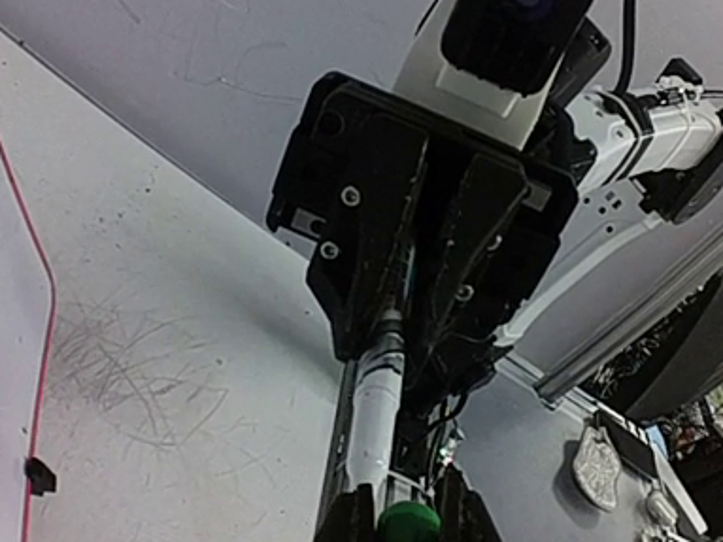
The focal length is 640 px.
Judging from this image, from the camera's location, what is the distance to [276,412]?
0.597m

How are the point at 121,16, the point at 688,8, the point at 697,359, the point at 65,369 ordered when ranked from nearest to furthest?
1. the point at 65,369
2. the point at 688,8
3. the point at 121,16
4. the point at 697,359

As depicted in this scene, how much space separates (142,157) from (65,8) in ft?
0.700

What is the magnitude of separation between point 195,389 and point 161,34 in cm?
40.8

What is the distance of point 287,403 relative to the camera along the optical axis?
612 millimetres

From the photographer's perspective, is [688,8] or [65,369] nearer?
[65,369]

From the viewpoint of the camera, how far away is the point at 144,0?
0.667m

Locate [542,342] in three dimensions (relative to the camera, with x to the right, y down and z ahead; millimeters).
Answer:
(255, 105, 884)

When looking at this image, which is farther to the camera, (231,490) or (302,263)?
(302,263)

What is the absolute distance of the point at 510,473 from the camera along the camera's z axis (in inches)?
29.34

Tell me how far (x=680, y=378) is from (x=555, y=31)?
135.7 centimetres

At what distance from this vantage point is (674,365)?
121.9 cm

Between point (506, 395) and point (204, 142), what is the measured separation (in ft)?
1.695

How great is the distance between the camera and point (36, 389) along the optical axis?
422mm

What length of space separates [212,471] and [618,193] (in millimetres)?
415

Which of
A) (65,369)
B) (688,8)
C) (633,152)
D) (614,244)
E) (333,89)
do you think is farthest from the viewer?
(688,8)

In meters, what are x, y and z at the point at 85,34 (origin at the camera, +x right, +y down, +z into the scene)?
(-0.340, -0.274, 0.693)

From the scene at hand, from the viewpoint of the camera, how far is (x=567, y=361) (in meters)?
0.896

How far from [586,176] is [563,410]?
64.3cm

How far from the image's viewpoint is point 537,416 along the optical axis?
0.872m

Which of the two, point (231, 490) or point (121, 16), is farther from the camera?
point (121, 16)

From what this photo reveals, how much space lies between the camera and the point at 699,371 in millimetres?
1398

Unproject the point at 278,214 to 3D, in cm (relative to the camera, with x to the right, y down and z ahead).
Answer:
(-3.2, -2.1, 24.5)
